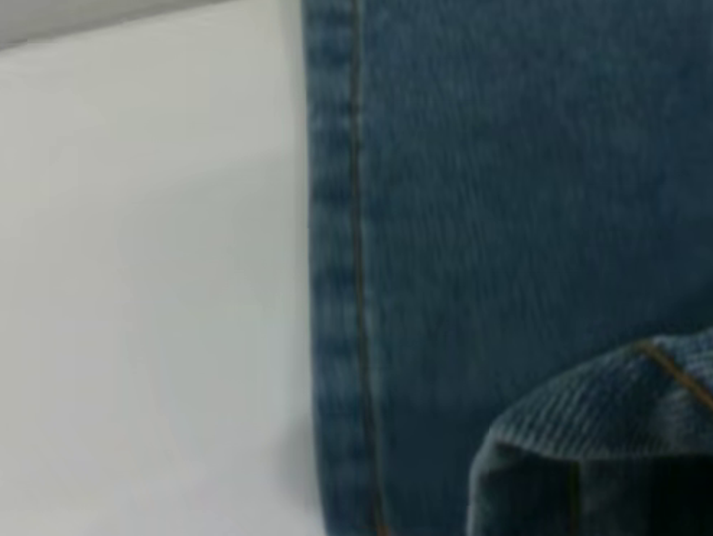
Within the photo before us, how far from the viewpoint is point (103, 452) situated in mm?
243

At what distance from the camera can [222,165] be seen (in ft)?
0.870

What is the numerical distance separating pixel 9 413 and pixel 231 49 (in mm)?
124

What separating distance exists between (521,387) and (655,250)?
5.5 cm

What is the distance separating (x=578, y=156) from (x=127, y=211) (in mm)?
131

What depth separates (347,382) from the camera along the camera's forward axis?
0.241 meters

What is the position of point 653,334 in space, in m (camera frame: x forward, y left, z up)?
(0.238, -0.081, -0.018)

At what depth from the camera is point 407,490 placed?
0.229m

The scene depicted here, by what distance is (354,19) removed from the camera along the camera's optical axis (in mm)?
270

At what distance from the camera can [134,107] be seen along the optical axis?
272 millimetres

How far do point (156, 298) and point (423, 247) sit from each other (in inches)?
3.03

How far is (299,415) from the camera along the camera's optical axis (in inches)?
9.52

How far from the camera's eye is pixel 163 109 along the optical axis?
27.1cm

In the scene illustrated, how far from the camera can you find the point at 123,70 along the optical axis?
275 millimetres

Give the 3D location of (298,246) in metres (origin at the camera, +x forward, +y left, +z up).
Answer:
(0.256, 0.017, 0.006)

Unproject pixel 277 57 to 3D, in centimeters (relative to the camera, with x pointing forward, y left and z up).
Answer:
(27.4, 2.4, 6.4)

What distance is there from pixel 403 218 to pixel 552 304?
48 mm

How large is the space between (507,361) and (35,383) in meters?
0.130
